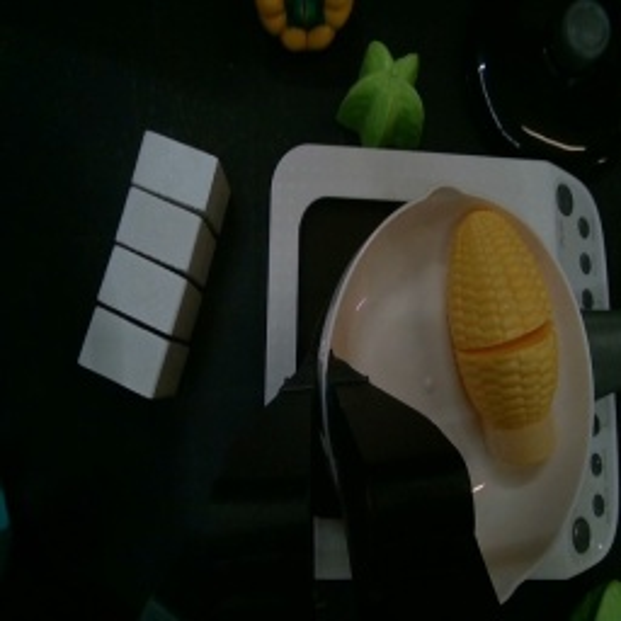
[request] Estimate the camera's range to the white toy stove at (316, 195). Roughly is fine.
[reply] It's about 180 mm away.
[request] Estimate the camera's range to the point at (464, 107). Roughly is fine.
[reply] It's about 220 mm away.
[request] Estimate the camera's range to the point at (171, 513). Roughly is fine.
[reply] It's about 192 mm away.
